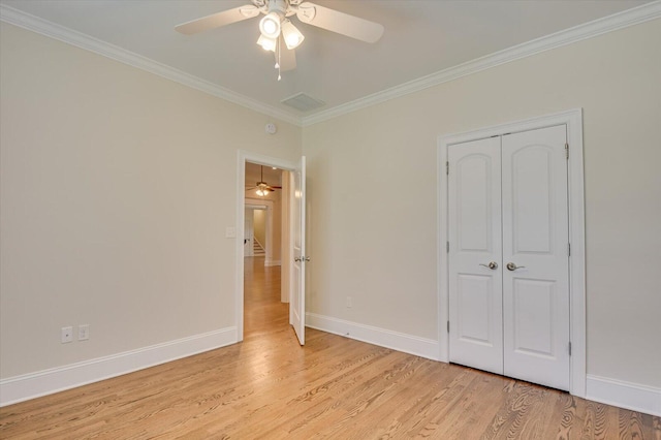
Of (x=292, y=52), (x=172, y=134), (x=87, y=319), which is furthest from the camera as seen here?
(x=172, y=134)

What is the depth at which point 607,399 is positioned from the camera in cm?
237

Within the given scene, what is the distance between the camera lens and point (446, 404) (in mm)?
2389

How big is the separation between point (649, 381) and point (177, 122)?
4410 mm

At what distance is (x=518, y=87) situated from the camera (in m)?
2.84

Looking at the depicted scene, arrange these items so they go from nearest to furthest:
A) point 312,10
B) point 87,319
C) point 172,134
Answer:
point 312,10
point 87,319
point 172,134

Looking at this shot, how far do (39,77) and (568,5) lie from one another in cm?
393

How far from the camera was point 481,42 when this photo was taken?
107 inches

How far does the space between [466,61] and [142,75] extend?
9.89ft

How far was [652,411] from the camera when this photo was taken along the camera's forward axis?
222 cm

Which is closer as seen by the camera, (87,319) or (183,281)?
(87,319)

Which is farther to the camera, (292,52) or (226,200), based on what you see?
(226,200)

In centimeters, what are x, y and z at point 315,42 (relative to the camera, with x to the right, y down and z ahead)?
(-13, -148, 273)

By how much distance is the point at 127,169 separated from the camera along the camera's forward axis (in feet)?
9.64

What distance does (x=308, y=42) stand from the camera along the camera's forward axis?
2736mm

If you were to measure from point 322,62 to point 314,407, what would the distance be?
2897mm

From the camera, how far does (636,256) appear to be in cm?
231

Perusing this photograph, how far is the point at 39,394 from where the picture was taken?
2.44 meters

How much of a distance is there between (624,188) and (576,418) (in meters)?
1.64

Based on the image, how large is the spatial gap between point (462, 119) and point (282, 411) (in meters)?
2.93

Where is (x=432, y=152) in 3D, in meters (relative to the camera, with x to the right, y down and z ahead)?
(1.03, -0.69, 3.31)

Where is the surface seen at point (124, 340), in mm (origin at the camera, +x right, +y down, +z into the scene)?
(-1817, 1061, 2879)

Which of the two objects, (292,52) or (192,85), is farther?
(192,85)
